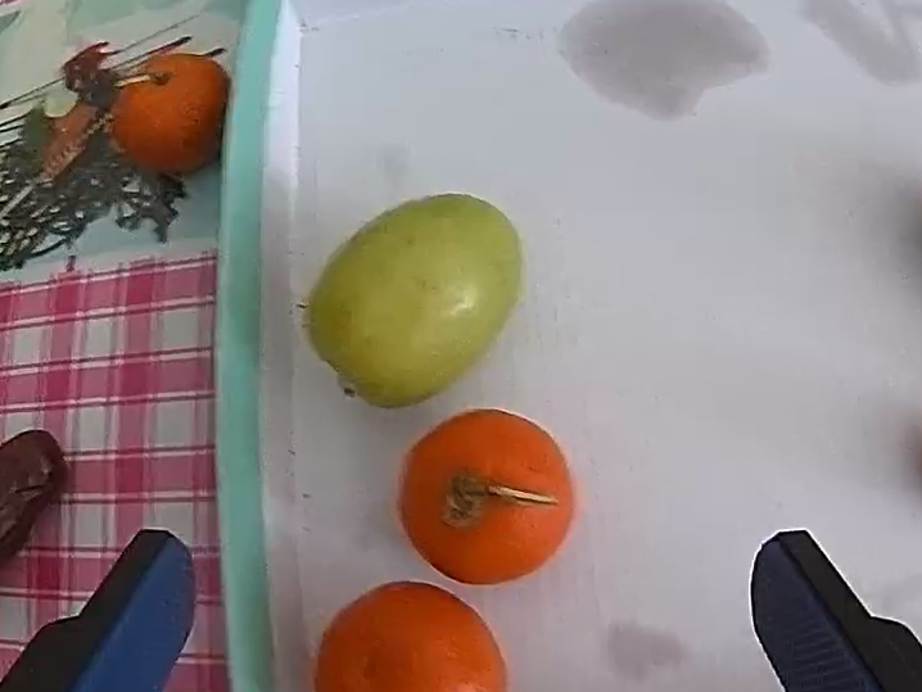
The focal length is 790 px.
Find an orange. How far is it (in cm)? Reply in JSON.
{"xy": [410, 670], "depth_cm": 13.3}
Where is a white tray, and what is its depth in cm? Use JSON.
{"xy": [745, 334], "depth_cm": 17.9}
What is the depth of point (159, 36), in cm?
23.6
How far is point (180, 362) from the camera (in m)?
0.195
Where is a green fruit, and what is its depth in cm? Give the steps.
Position in the image: (410, 299)
Edges: (339, 373), (500, 211)
Size in pixels = sqrt((500 - 339)^2 + (373 - 211)^2) = 228 px
True size ≈ 4.7 cm
Distance from the camera = focal length * true size / size in pixels = 790 * 4.7 / 228 = 16.3 cm
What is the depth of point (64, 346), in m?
0.201
